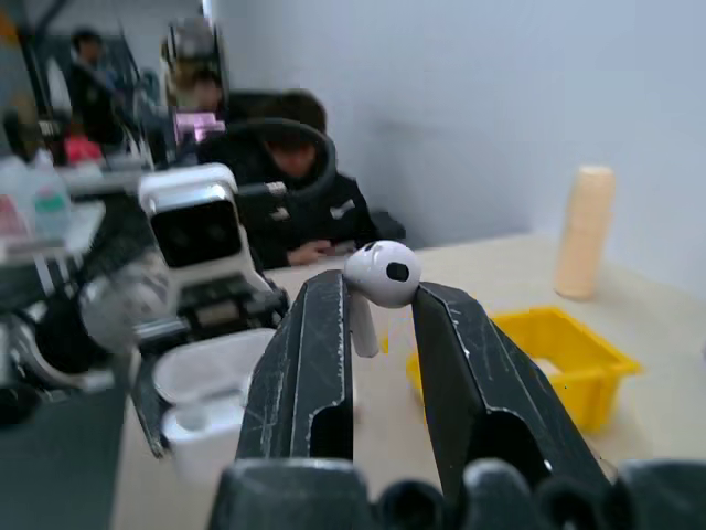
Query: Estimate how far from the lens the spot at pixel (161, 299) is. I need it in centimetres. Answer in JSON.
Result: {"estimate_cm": 29.5}
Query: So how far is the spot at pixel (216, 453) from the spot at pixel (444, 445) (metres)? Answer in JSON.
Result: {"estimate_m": 0.119}
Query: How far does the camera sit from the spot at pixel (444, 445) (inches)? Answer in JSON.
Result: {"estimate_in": 2.8}
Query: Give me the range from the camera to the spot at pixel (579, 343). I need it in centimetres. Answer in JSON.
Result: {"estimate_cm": 43.8}
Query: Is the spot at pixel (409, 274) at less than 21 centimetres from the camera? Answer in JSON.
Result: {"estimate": true}
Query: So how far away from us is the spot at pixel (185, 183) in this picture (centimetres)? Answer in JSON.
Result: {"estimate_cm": 21.3}
